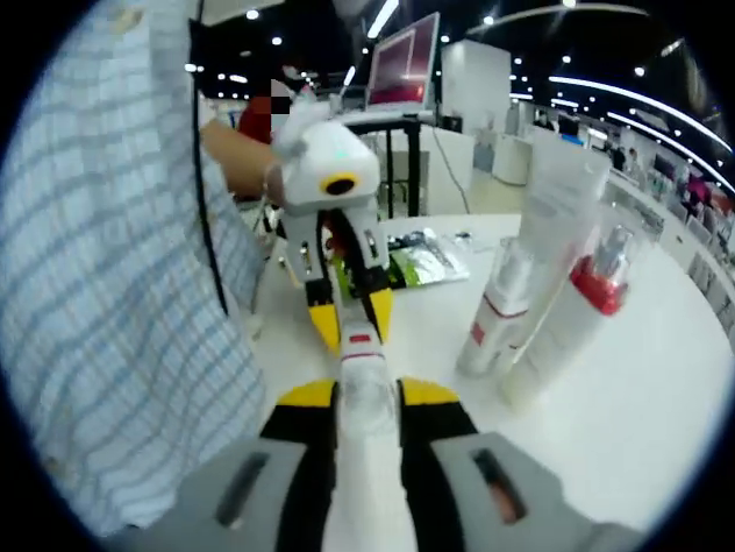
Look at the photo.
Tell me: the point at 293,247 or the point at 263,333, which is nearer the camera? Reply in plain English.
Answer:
The nearer one is the point at 293,247.
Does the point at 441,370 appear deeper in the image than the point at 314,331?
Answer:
No
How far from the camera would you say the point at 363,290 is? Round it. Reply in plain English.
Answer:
It's about 22 cm away.
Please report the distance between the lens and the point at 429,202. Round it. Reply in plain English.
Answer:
I'd say 190 cm.
